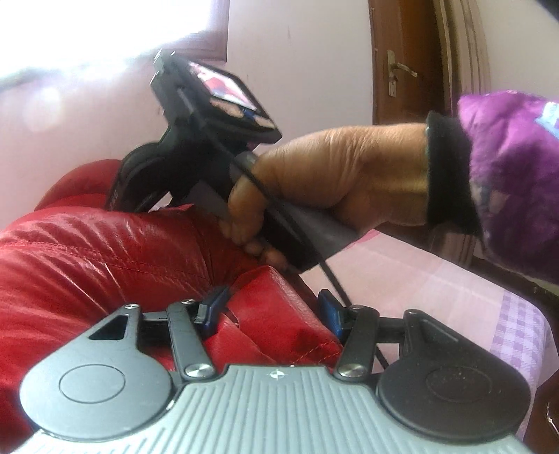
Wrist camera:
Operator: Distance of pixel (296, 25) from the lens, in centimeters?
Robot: About 45.6 cm from the camera.
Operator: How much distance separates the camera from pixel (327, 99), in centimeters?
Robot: About 55.5 cm.
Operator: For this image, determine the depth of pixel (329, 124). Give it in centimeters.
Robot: Pixel (329, 124) sits about 57.5 cm away.
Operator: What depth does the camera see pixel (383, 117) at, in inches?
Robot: The camera is 27.3 in from pixel (383, 117).
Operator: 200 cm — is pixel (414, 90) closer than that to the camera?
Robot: Yes
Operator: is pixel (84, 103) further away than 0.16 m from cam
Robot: Yes
